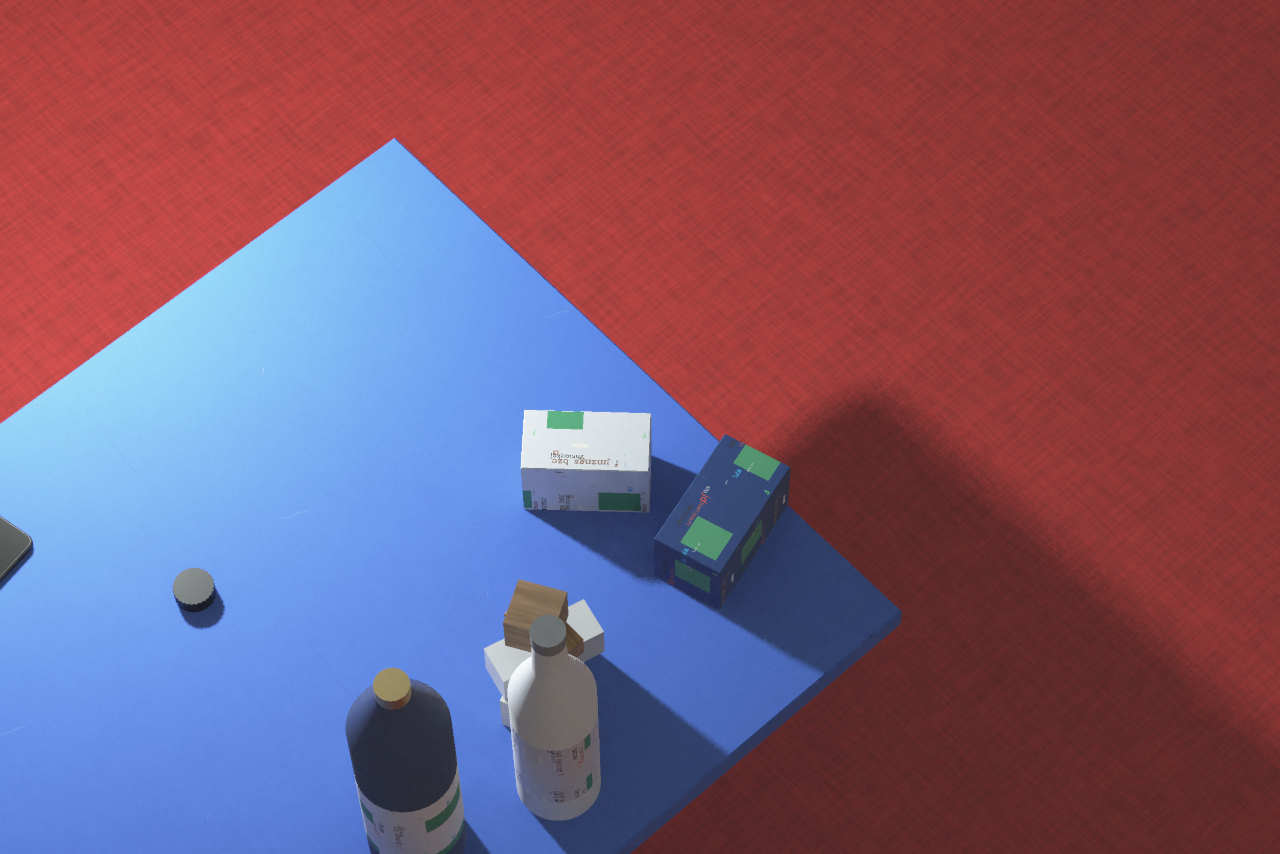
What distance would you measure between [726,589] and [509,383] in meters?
0.31

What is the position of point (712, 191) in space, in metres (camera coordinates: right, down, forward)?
(0.089, -0.289, 3.969)

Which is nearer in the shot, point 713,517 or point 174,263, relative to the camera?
point 713,517

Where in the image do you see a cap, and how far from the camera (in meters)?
(194,590), 2.985 meters

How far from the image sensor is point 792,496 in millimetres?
3752

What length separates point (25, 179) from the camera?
3.98 m

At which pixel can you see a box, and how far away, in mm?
(721, 521), 2952 mm

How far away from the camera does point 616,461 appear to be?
9.771 feet

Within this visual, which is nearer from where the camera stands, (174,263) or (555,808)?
(555,808)

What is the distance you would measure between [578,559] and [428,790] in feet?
1.26

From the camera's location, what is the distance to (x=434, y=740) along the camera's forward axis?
104.51 inches

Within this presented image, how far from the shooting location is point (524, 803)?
113.68 inches

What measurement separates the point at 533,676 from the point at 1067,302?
137.9 cm

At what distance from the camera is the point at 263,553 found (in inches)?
118.97

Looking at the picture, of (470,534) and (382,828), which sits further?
(470,534)

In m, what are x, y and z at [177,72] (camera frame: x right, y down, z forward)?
(-0.582, -0.446, 4.066)

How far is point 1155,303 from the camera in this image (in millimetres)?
3882

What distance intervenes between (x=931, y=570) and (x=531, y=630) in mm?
1140

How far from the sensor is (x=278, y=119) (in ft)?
13.22
